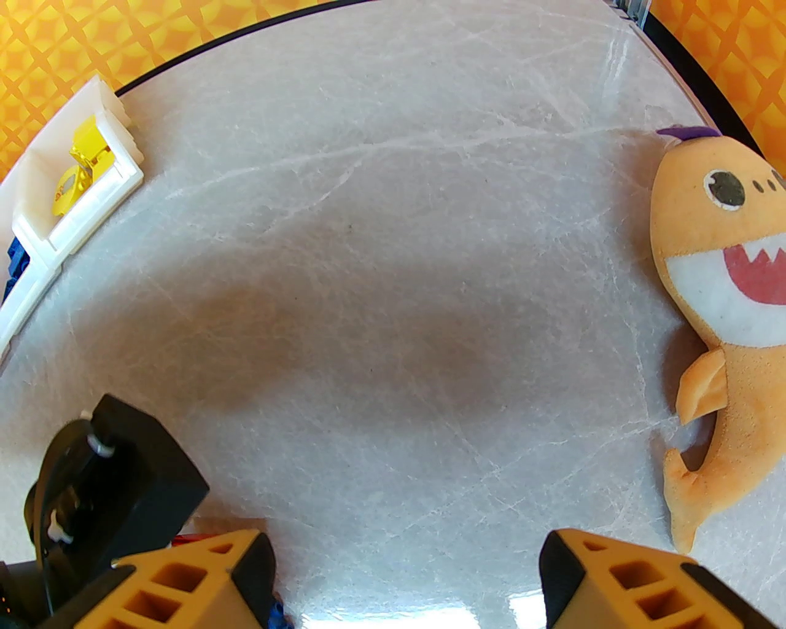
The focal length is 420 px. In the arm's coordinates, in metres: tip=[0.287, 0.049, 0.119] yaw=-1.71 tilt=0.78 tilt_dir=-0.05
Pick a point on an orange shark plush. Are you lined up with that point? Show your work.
Orange shark plush: pixel (719, 199)
Where the gripper would land if it went straight down: (423, 497)
Error right in the image ≈ 0.151 m
Error up in the image ≈ 0.123 m
Image right, in the arm's axes = (cos(yaw), sin(yaw)) = (cos(-1.71), sin(-1.71)) = (-0.139, -0.990)
Image up, in the arm's axes = (-sin(yaw), cos(yaw)) = (0.990, -0.139)
Move = error right * image right + error up * image up = 0.151 * (-0.139, -0.990) + 0.123 * (0.990, -0.139) = (0.101, -0.167) m
Goal = tip + move = (0.287, 0.049) + (0.101, -0.167) = (0.388, -0.118) m
Length of the move = sqrt(0.101^2 + (-0.167)^2) = 0.195 m
Lined up (within 0.02 m)? 0.195 >= 0.02, so no
